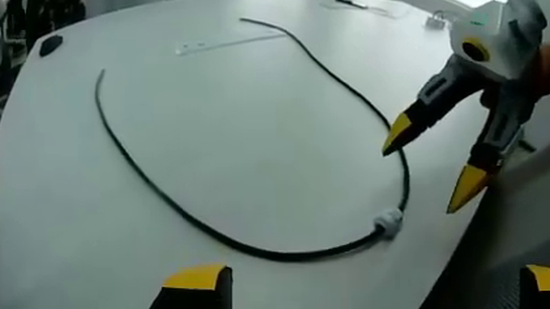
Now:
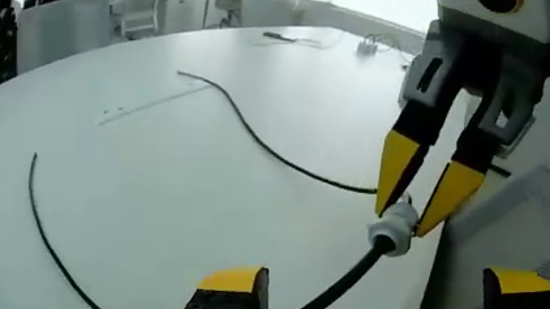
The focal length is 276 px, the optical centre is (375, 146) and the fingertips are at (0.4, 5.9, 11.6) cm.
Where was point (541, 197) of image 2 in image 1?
out of view
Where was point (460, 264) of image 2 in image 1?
[508, 210]
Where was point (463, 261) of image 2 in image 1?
[511, 208]
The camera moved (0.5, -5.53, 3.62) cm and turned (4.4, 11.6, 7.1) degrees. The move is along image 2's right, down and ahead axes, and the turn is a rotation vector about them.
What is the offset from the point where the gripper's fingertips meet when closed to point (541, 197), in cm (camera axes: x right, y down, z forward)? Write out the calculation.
Same point in image 1: out of view, so can't triangulate
Depth by eye ≈ 28.6 cm
Right of the camera ≈ 20.0 cm
Down from the camera ≈ 6.1 cm
Offset = (right, down, depth) - fingertips = (20.0, 6.1, 28.6) - (0.4, 5.9, 11.6) = (19.6, 0.2, 17.0) cm
Would closing now pinch that exact spot? no
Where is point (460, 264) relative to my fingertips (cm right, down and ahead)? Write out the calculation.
Same point in image 1: (508, 210)
Lens distortion: too large to triangulate
Depth by eye ≈ 32.2 cm
Right of the camera ≈ 11.0 cm
Down from the camera ≈ 15.1 cm
Offset = (right, down, depth) - fingertips = (11.0, 15.1, 32.2) - (0.4, 5.9, 11.6) = (10.6, 9.2, 20.6) cm
Would closing now pinch that exact spot? no
